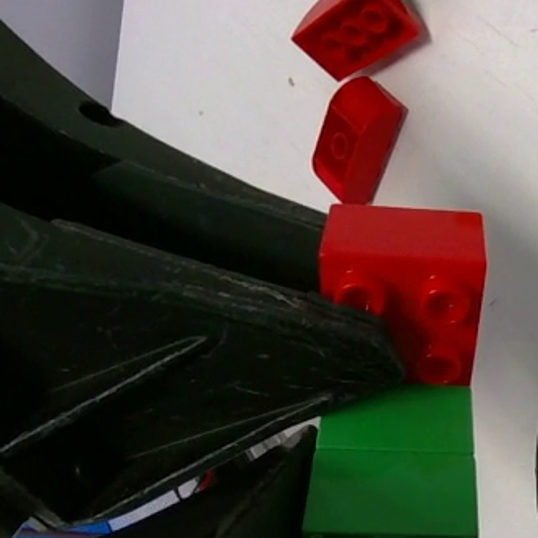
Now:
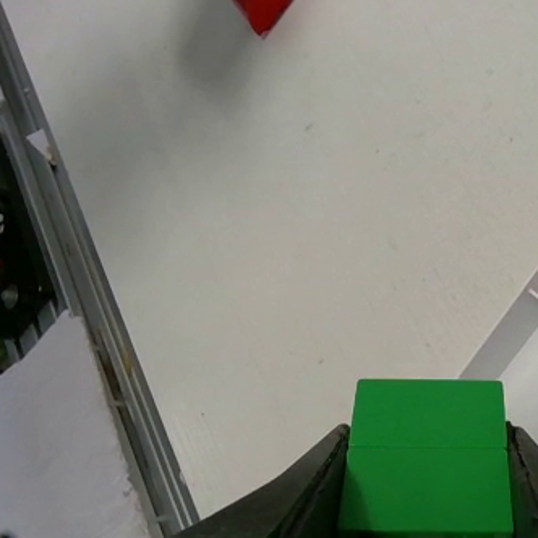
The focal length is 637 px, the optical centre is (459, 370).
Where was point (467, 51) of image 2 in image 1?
out of view
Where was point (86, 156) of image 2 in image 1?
hidden
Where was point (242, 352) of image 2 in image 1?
out of view
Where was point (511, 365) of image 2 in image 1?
out of view
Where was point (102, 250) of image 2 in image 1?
hidden
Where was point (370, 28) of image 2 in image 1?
out of view
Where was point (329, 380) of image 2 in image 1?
out of view
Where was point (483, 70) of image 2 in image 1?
out of view
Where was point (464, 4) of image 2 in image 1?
out of view
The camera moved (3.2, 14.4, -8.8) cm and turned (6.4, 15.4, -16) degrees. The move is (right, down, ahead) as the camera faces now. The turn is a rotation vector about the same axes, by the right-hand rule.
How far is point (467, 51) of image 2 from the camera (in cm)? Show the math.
Same point in image 1: out of view, so can't triangulate
Depth by eye ≈ 33.4 cm
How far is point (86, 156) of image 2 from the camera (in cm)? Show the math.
Same point in image 1: hidden, so can't triangulate
Depth by eye ≈ 50.2 cm
